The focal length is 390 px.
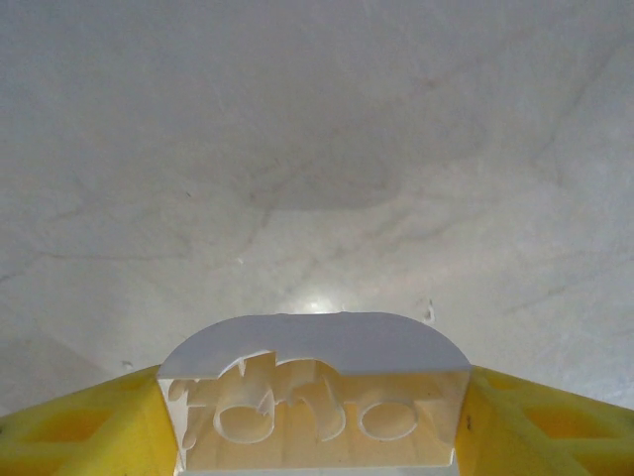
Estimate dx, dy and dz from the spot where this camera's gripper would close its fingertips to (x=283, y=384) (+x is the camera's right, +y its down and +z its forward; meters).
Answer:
(-0.007, -0.004, -0.010)

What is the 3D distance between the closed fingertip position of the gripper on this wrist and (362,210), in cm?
7.7

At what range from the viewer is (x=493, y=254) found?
15.6 cm

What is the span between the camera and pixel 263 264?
0.522ft

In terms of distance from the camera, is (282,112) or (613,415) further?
(282,112)

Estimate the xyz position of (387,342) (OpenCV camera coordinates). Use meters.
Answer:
(0.017, 0.022, 0.084)

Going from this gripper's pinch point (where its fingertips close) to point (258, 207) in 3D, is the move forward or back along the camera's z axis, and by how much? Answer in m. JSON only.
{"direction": "forward", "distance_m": 0.058}

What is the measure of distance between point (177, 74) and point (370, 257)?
3.88 inches

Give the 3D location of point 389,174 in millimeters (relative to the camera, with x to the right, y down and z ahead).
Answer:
(29, -24, 146)

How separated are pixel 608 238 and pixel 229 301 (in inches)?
6.13

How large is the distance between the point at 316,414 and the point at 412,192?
0.307 feet

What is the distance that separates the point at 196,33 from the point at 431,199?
10.3 cm

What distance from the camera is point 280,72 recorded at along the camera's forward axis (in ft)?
0.443

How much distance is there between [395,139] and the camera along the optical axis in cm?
14.2

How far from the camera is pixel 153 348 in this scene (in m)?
0.173

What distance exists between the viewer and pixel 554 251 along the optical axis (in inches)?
6.10

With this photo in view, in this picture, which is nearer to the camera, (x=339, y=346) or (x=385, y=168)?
(x=339, y=346)

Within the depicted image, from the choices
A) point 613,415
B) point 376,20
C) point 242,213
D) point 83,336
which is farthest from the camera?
point 83,336

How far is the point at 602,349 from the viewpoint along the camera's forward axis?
16.9 cm

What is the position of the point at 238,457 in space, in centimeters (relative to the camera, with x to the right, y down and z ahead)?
(-1.6, 4.9, 8.7)

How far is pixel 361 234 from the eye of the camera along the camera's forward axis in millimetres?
154

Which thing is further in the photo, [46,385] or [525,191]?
[46,385]

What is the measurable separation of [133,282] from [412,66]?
137 mm

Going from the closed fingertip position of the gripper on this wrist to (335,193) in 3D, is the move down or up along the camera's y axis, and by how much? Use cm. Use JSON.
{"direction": "up", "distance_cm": 5.3}

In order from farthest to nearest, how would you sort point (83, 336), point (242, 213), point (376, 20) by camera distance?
point (83, 336) > point (242, 213) > point (376, 20)

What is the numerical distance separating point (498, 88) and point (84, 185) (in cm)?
15.7

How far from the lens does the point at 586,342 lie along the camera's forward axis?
0.553ft
